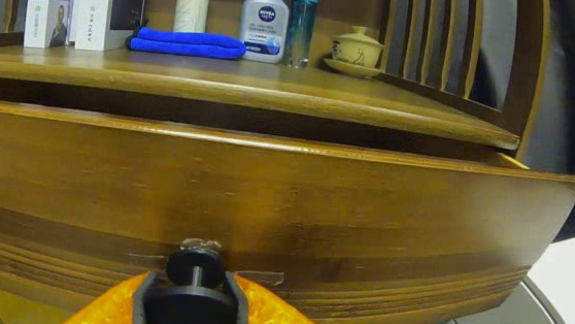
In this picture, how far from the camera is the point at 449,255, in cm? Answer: 17.5 cm from the camera.
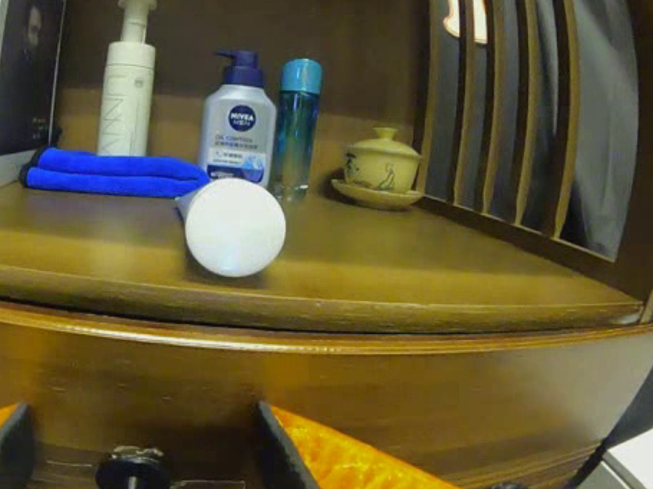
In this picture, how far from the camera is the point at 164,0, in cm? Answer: 42.2 cm from the camera.
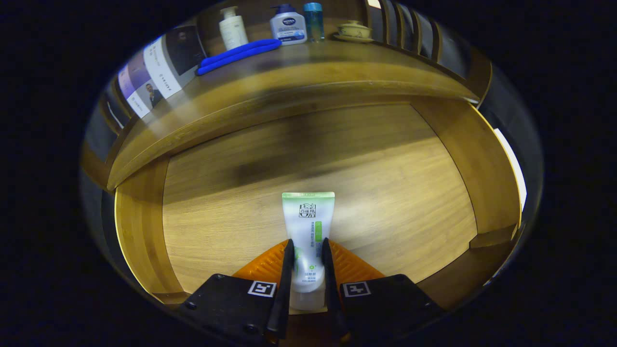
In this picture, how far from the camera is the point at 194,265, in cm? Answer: 13.4 cm from the camera.
